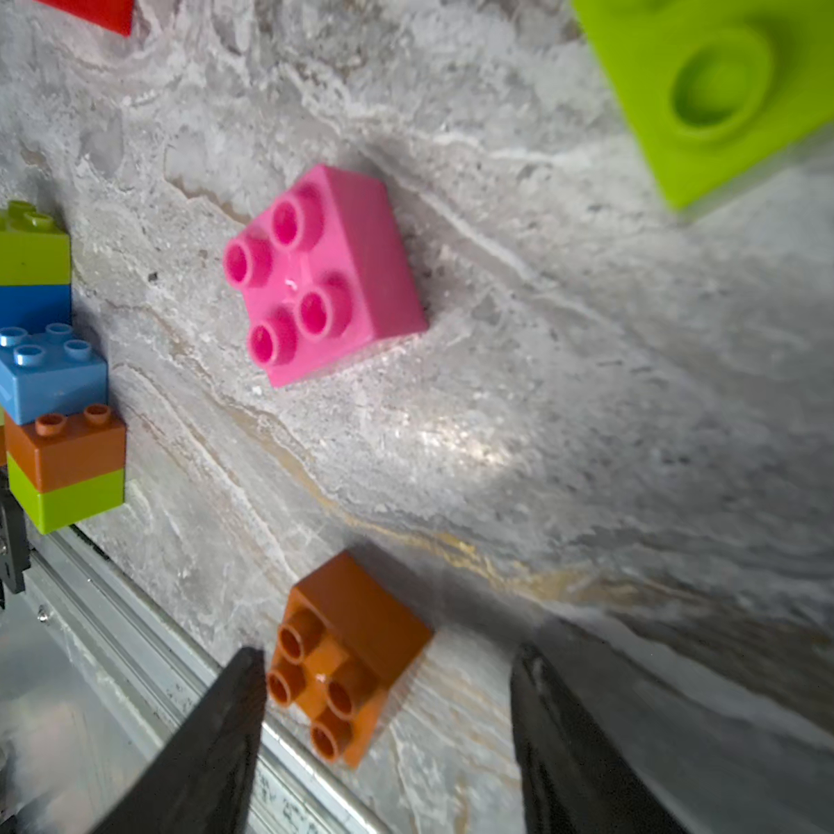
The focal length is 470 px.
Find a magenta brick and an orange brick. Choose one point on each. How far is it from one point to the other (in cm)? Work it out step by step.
Magenta brick: at (315, 262), depth ≈ 8.7 cm
Orange brick: at (352, 638), depth ≈ 10.5 cm
Offset across the image ≈ 7.4 cm
Depth offset = 10.5 - 8.7 = 1.8 cm
Distance = sqrt(offset across the image^2 + depth offset^2) = sqrt(7.4^2 + 1.8^2) = 7.6 cm
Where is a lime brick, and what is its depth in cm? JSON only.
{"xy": [732, 76], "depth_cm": 4.7}
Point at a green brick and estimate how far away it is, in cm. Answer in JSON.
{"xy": [9, 250], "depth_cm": 17.2}
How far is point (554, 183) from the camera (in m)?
0.079
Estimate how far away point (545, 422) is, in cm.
8.7
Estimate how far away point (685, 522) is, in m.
0.076
